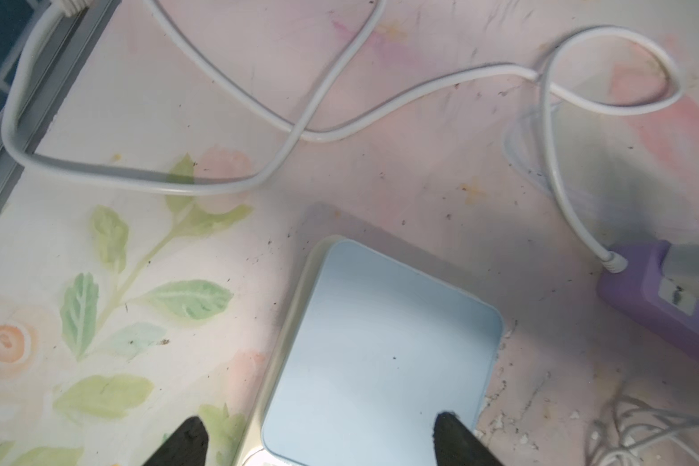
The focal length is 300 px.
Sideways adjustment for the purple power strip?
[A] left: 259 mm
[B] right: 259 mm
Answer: [B] right: 259 mm
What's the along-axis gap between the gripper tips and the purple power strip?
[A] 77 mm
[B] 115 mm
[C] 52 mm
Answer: [B] 115 mm
